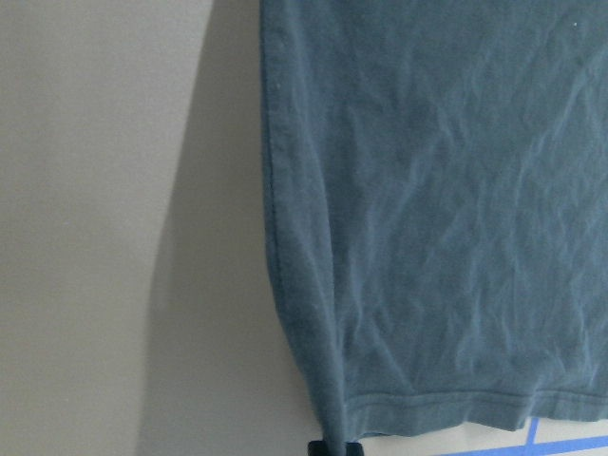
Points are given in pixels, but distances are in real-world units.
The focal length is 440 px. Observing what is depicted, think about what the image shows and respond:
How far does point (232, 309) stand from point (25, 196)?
3.39 inches

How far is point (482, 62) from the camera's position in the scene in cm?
24.6

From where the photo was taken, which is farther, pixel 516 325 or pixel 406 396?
pixel 516 325

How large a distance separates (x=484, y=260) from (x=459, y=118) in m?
0.086

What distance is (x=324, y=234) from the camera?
0.187 meters

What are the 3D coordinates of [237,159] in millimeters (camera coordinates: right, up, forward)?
(-27, 29, 180)

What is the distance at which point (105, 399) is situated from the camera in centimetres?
16.4

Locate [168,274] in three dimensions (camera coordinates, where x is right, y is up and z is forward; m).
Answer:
(-0.052, -0.017, 0.171)

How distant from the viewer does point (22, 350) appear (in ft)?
0.486

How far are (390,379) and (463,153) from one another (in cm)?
13.0

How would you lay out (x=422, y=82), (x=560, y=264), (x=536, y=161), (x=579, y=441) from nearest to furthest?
(x=422, y=82) → (x=536, y=161) → (x=560, y=264) → (x=579, y=441)

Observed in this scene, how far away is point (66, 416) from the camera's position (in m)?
0.157

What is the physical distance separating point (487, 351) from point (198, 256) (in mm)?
194

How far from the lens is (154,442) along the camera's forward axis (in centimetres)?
17.5

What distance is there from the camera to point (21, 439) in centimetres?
15.1

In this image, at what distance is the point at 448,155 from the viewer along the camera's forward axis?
241 millimetres

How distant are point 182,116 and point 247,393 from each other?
12.0 centimetres

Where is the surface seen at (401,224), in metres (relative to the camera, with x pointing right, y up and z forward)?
(0.050, 0.003, 0.229)

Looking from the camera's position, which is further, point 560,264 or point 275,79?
point 560,264

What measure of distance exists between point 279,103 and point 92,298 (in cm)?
10.2

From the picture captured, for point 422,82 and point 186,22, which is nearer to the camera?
point 186,22

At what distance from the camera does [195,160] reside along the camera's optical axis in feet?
0.562

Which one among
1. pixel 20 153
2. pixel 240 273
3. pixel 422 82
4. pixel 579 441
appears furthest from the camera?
pixel 579 441
